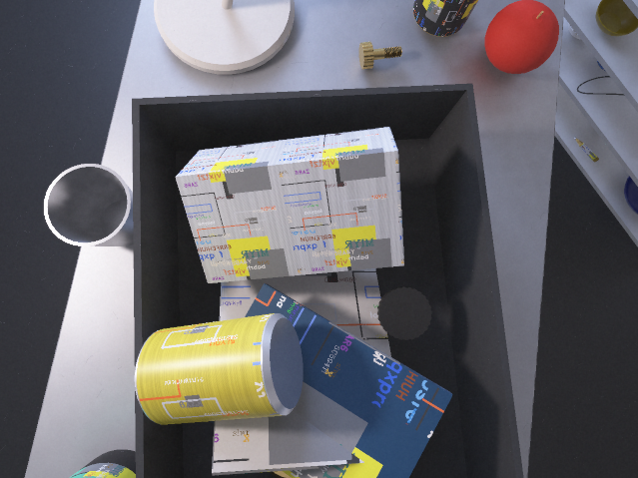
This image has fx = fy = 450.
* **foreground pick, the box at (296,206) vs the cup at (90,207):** the box
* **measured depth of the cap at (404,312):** 40.8 cm
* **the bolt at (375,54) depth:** 51.3 cm
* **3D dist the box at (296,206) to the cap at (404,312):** 14.5 cm
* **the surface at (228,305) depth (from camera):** 41.2 cm
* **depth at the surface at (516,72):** 51.0 cm
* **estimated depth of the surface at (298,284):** 43.5 cm
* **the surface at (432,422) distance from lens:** 34.9 cm
